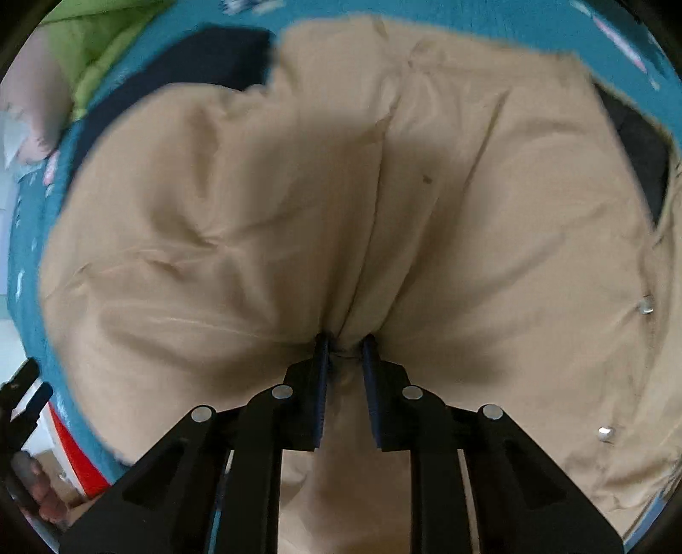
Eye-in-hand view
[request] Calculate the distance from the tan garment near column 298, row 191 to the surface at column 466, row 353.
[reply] It comes to 95 millimetres.
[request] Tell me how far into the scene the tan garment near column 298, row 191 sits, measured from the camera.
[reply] That's 93 millimetres.
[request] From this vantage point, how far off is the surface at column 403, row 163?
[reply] 92 millimetres from the camera.
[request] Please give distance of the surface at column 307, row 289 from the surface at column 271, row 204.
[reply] My estimate is 35 millimetres.
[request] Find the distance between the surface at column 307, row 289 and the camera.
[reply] Approximately 99 millimetres.
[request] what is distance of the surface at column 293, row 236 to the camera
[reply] 95 millimetres.
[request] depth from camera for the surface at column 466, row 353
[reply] Somewhere near 101 millimetres.
